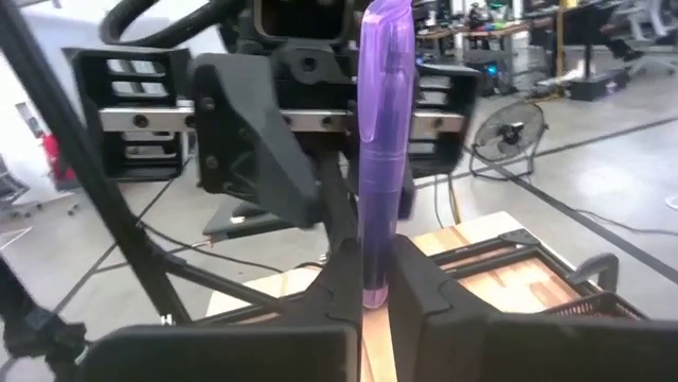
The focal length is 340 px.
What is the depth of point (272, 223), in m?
1.012
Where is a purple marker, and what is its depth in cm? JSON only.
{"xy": [387, 32], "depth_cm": 8.0}
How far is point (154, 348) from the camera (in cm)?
3.5
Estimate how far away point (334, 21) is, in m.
0.173
